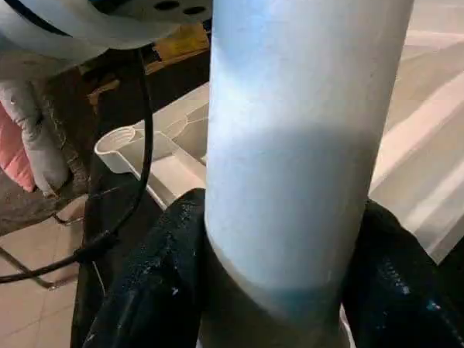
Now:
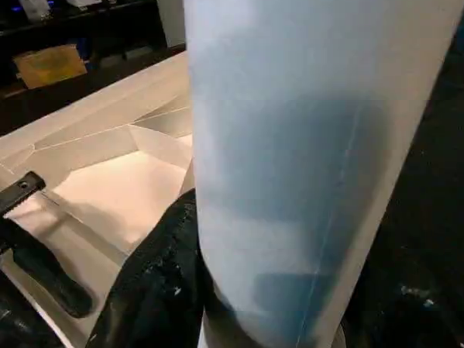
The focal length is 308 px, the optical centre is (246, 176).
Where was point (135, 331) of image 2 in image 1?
on the gripper
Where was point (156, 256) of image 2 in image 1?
on the gripper
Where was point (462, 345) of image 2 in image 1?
on the gripper
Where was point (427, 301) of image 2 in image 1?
on the gripper
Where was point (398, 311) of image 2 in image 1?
on the gripper
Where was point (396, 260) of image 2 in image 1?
on the gripper
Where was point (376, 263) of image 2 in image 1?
on the gripper
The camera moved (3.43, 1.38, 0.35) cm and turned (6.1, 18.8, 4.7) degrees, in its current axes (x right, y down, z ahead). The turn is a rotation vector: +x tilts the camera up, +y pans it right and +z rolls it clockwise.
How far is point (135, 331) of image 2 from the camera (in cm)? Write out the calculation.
In image 1: it moves with the camera, so can't triangulate
Estimated depth ≈ 5.6 cm
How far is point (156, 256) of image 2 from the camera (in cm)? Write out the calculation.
In image 1: it moves with the camera, so can't triangulate
Estimated depth ≈ 6.6 cm
